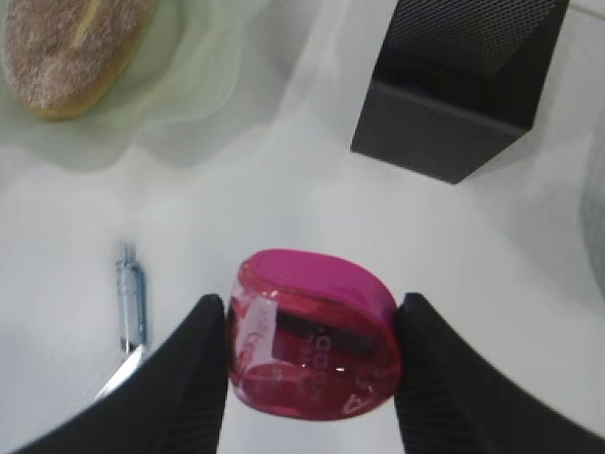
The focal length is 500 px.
Q1. The spot at (x=507, y=411) vs the pink oval plastic pencil sharpener at pixel (x=313, y=335): is the first one farther from the camera? Return a boolean.
A1. false

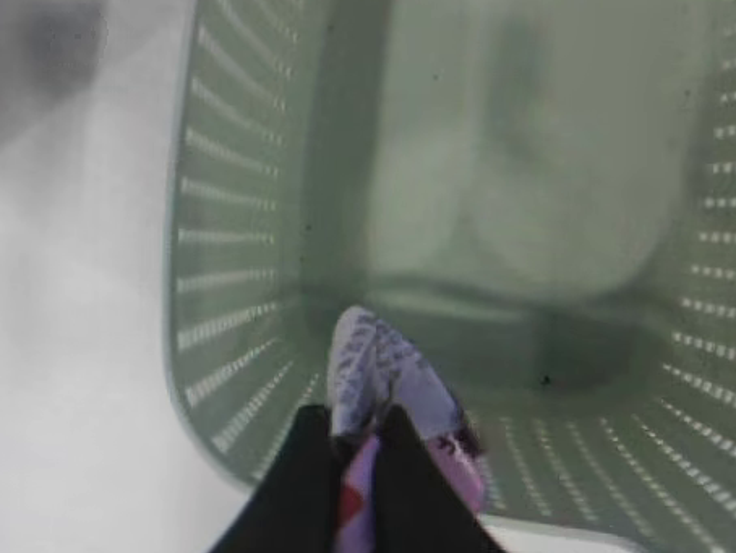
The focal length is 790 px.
Q2. The spot at (x=28, y=331) vs the spot at (x=552, y=490): is the first one farther from the camera? Return a boolean.
A2. true

